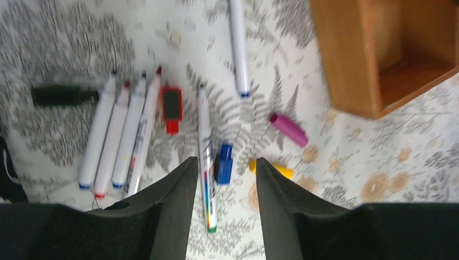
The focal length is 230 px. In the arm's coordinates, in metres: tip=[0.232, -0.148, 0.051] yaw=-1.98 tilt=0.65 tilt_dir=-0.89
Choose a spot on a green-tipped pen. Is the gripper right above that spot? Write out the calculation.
Green-tipped pen: at (204, 157)
Going straight down, the gripper lands at: (209, 141)
Gap right in the picture ≈ -0.006 m
Gap up in the picture ≈ -0.012 m
Picture right, in the arm's axes = (cos(yaw), sin(yaw)) = (cos(-1.98), sin(-1.98)) = (-0.398, -0.917)
Picture up, in the arm's axes = (-sin(yaw), cos(yaw)) = (0.917, -0.398)
Move = gap right × picture right + gap up × picture up = -0.006 × (-0.398, -0.917) + (-0.012) × (0.917, -0.398) = (-0.009, 0.010) m
Goal = tip + move = (0.232, -0.148) + (-0.009, 0.010) = (0.223, -0.138) m
Length of the move = √((-0.009)² + 0.010²) = 0.013 m
Lined up (within 0.02 m)? 0.013 < 0.02, so yes
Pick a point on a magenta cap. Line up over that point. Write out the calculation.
Magenta cap: at (288, 130)
Going straight down, the gripper lands at: (209, 141)
Gap right in the picture ≈ 0.068 m
Gap up in the picture ≈ 0.004 m
Picture right, in the arm's axes = (cos(yaw), sin(yaw)) = (cos(-1.98), sin(-1.98)) = (-0.398, -0.917)
Picture up, in the arm's axes = (-sin(yaw), cos(yaw)) = (0.917, -0.398)
Move = gap right × picture right + gap up × picture up = 0.068 × (-0.398, -0.917) + 0.004 × (0.917, -0.398) = (-0.023, -0.064) m
Goal = tip + move = (0.232, -0.148) + (-0.023, -0.064) = (0.209, -0.212) m
Length of the move = √((-0.023)² + (-0.064)²) = 0.068 m
Lined up to begin with (within 0.02 m)? 0.068 ≥ 0.02, so no
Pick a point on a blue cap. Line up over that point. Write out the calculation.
Blue cap: at (223, 162)
Going straight down, the gripper lands at: (209, 141)
Gap right in the picture ≈ 0.008 m
Gap up in the picture ≈ -0.017 m
Picture right, in the arm's axes = (cos(yaw), sin(yaw)) = (cos(-1.98), sin(-1.98)) = (-0.398, -0.917)
Picture up, in the arm's axes = (-sin(yaw), cos(yaw)) = (0.917, -0.398)
Move = gap right × picture right + gap up × picture up = 0.008 × (-0.398, -0.917) + (-0.017) × (0.917, -0.398) = (-0.019, -0.001) m
Goal = tip + move = (0.232, -0.148) + (-0.019, -0.001) = (0.213, -0.149) m
Length of the move = √((-0.019)² + (-0.001)²) = 0.019 m
Lined up to begin with (within 0.02 m)? 0.019 < 0.02, so yes
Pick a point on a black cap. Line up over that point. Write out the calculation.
Black cap: at (65, 95)
Going straight down, the gripper lands at: (209, 141)
Gap right in the picture ≈ -0.091 m
Gap up in the picture ≈ 0.042 m
Picture right, in the arm's axes = (cos(yaw), sin(yaw)) = (cos(-1.98), sin(-1.98)) = (-0.398, -0.917)
Picture up, in the arm's axes = (-sin(yaw), cos(yaw)) = (0.917, -0.398)
Move = gap right × picture right + gap up × picture up = -0.091 × (-0.398, -0.917) + 0.042 × (0.917, -0.398) = (0.075, 0.067) m
Goal = tip + move = (0.232, -0.148) + (0.075, 0.067) = (0.307, -0.081) m
Length of the move = √(0.075² + 0.067²) = 0.101 m
Lined up to begin with (within 0.02 m)? 0.101 ≥ 0.02, so no
